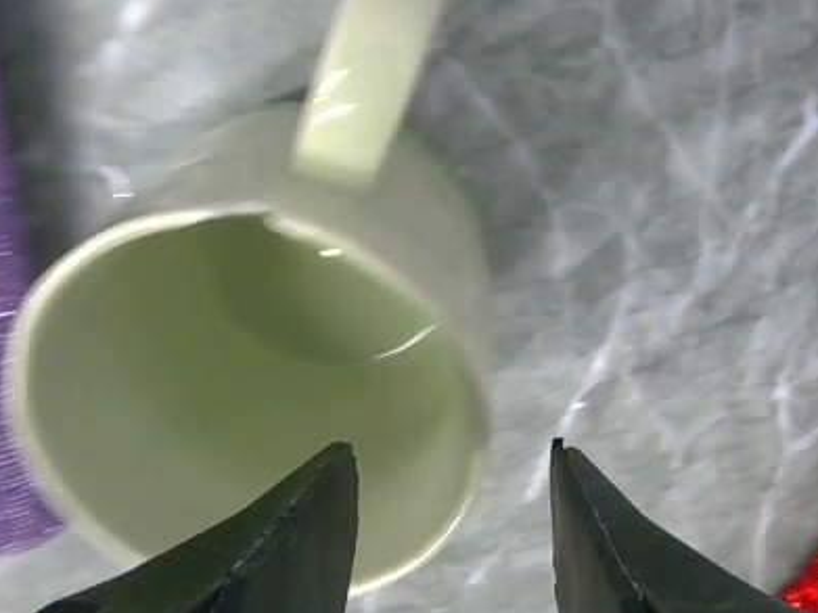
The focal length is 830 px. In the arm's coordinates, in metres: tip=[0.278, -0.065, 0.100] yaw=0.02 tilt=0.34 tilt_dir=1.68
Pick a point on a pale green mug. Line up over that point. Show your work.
Pale green mug: pixel (256, 367)
Where the gripper would land: (453, 443)
Gap right in the image ≈ -0.059 m
Gap up in the image ≈ -0.024 m (as if seen from straight overhead; perspective puts the point's pixel above the landing spot)
Image right, in the arm's axes = (cos(yaw), sin(yaw)) = (cos(0.02), sin(0.02)) = (1.000, 0.020)
Image up, in the arm's axes = (-sin(yaw), cos(yaw)) = (-0.020, 1.000)
Move = gap right × image right + gap up × image up = -0.059 × (1.000, 0.020) + (-0.024) × (-0.020, 1.000) = (-0.059, -0.025) m
New position = tip + move = (0.278, -0.065) + (-0.059, -0.025) = (0.219, -0.090) m
Distance to move = √((-0.059)² + (-0.025)²) = 0.064 m
Lined up to begin with (within 0.02 m)? 0.064 ≥ 0.02, so no
